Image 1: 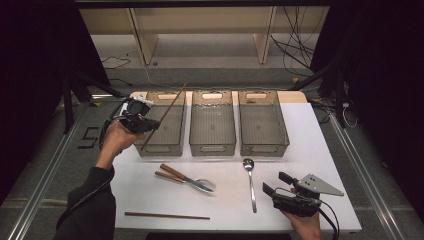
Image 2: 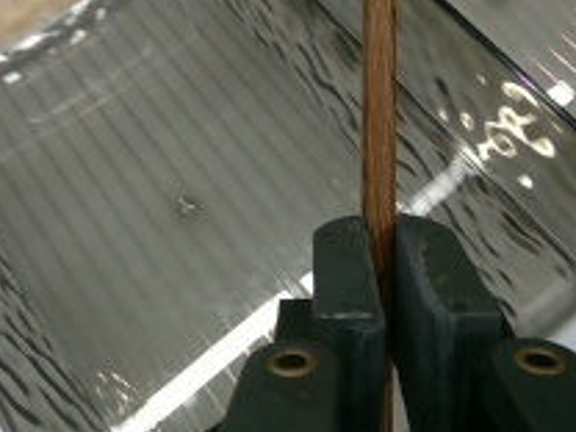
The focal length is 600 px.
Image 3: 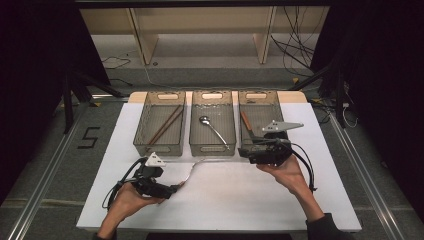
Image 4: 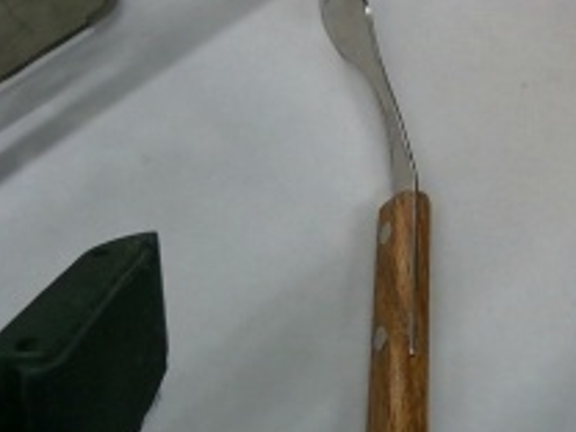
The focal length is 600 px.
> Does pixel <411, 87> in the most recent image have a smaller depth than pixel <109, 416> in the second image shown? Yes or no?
yes
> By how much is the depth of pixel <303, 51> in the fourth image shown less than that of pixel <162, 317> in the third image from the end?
70 mm
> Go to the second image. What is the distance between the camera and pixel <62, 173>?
approximately 279 mm
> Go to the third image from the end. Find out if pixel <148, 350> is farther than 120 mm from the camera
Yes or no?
yes
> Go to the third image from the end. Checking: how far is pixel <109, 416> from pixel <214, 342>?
approximately 49 mm
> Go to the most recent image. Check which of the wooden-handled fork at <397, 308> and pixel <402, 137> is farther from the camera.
pixel <402, 137>
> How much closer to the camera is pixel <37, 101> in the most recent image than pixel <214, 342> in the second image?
69 mm
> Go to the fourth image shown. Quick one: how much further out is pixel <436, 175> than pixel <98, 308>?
approximately 91 mm
